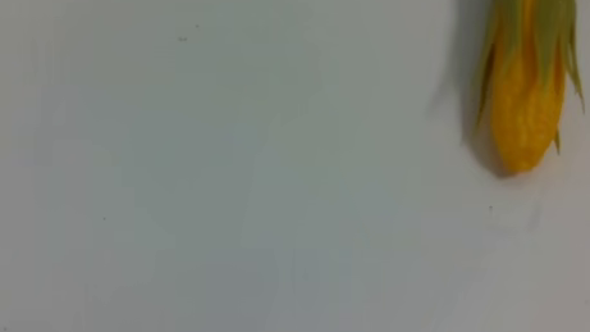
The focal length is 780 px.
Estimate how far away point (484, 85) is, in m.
0.39
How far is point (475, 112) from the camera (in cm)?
39.9
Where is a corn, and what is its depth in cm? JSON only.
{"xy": [529, 53], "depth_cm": 37.2}
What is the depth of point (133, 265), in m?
0.36
